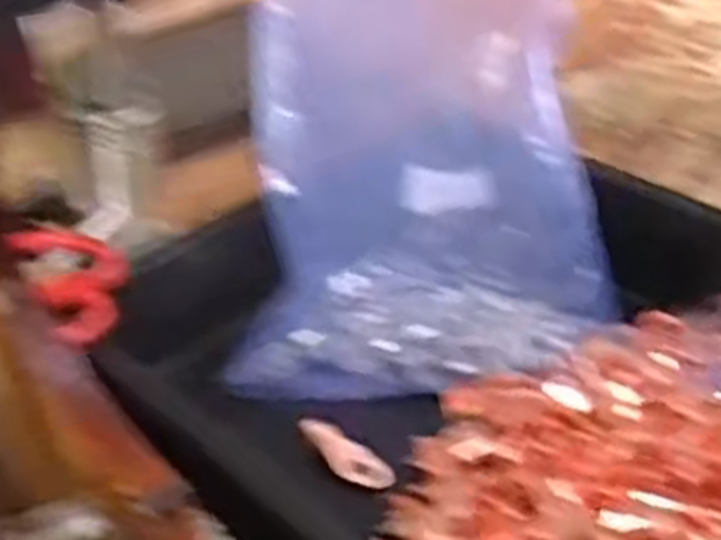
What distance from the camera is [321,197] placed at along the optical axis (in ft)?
1.931

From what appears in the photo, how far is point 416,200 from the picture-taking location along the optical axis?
59.0cm

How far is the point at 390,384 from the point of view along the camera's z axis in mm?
546

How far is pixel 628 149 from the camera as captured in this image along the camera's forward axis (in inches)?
27.76

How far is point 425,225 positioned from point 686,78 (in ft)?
0.964

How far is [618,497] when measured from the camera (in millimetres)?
438

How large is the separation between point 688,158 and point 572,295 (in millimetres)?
193

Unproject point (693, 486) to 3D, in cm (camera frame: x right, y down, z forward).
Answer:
(12.2, 7.9, 43.5)

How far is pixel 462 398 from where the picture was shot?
0.527 metres

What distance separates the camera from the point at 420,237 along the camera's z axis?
0.578 metres

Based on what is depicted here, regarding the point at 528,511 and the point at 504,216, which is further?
the point at 504,216

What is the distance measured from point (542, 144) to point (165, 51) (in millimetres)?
485

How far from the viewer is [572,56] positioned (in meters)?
0.835

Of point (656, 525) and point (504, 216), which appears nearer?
point (656, 525)

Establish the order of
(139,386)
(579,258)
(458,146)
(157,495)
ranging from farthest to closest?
(458,146) > (579,258) > (139,386) > (157,495)

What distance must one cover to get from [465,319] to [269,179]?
0.389 feet

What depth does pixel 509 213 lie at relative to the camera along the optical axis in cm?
56.5

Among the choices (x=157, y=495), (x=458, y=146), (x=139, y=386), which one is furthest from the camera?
(x=458, y=146)

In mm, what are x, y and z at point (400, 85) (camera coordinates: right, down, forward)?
(21, -97, 634)

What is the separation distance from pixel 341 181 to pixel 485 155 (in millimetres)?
71

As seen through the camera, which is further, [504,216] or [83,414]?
[504,216]

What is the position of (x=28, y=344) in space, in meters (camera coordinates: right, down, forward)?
(-0.108, 0.024, 0.401)

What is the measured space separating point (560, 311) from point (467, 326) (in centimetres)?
4.3
